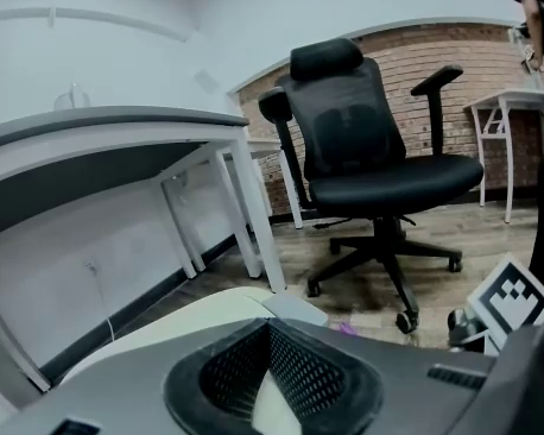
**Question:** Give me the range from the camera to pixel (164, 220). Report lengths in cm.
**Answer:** 106.8 cm

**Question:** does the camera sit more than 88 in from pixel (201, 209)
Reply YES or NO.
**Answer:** NO

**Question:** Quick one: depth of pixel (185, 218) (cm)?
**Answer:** 121.7 cm

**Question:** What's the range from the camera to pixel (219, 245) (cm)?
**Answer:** 146.5 cm

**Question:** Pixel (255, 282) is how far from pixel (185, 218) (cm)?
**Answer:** 70.0 cm

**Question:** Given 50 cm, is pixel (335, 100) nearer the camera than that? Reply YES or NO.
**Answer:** NO

